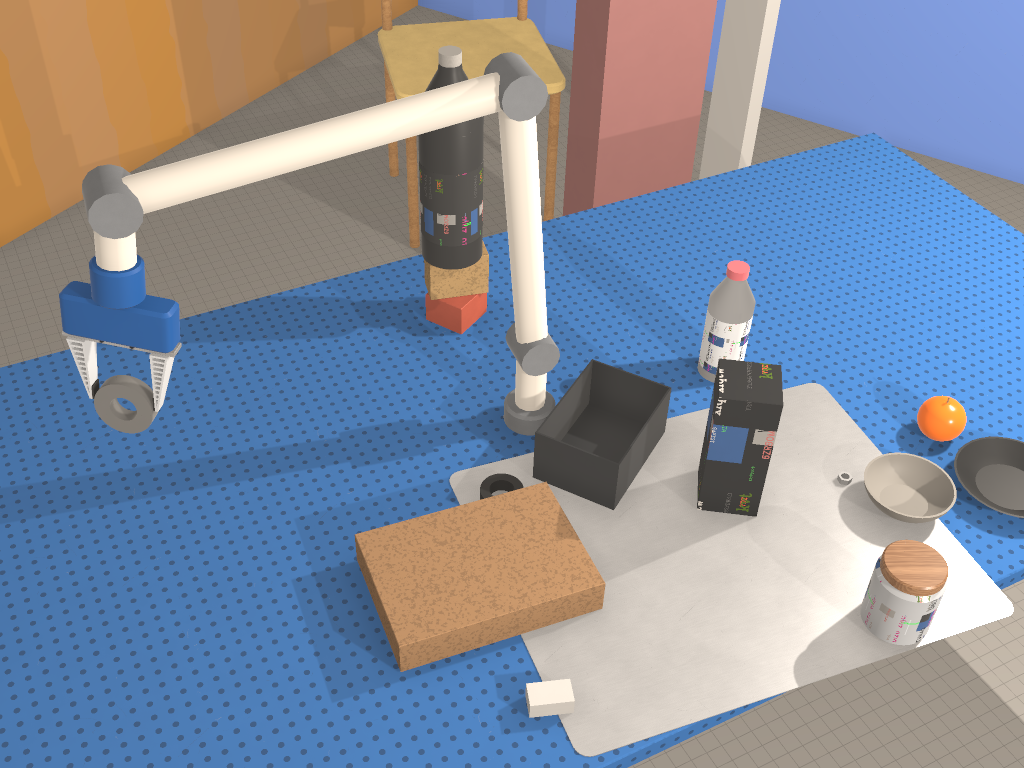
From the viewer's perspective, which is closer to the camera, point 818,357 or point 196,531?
point 196,531

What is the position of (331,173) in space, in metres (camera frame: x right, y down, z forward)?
(-0.541, -0.631, 3.497)

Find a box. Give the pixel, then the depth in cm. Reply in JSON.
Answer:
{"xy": [477, 574], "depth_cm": 133.3}

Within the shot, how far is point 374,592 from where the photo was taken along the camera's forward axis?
133.2cm

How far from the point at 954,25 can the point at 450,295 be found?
7.736 ft

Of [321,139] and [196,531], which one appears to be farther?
[196,531]

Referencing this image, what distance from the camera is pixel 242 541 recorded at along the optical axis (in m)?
1.42

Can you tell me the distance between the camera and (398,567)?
4.389 ft

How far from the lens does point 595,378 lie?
5.214 feet

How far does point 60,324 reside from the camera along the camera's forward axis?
9.594 feet

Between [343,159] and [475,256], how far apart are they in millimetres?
2012

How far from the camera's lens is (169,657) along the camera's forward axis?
129.5 cm

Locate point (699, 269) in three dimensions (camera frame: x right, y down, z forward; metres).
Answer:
(0.302, -0.184, 1.879)

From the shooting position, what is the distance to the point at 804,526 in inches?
57.67

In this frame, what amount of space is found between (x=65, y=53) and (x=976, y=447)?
8.458 ft

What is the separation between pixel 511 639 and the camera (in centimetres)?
132.5

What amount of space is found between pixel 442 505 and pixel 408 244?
6.042 feet

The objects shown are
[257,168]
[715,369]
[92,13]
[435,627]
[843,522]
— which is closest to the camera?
[257,168]
